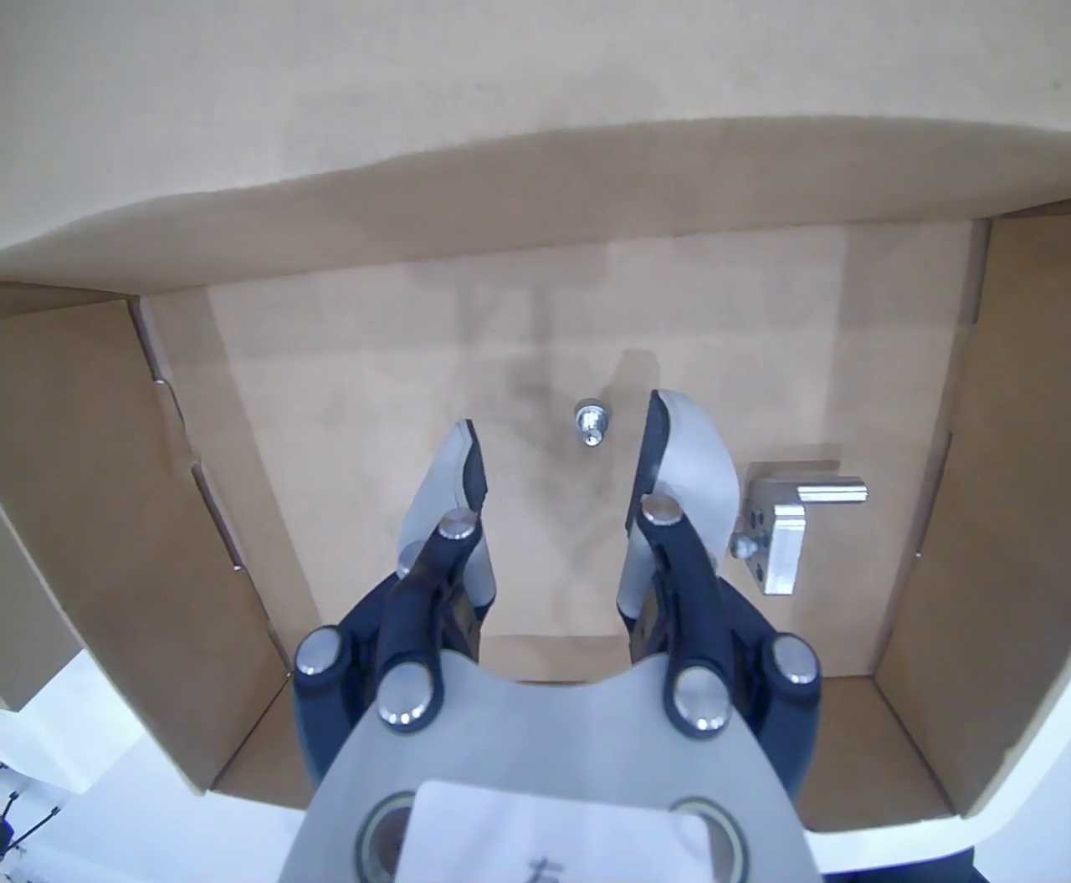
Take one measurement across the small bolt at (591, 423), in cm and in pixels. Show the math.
Actual span ≈ 1.7 cm
Edge pixels: (591, 399), (591, 446)
Span in pixels = 446 - 399 = 47 px
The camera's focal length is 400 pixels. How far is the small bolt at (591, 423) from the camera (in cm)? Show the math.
Depth = focal length × actual span / span in pixels = 400 × 1.7 / 47 = 14.5 cm
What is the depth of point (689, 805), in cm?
4.7
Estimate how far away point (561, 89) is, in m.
0.061
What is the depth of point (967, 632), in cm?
13.3
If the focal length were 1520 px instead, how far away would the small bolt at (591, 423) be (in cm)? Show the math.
Depth = focal length × actual span / span in pixels = 1520 × 1.7 / 47 = 55.0 cm
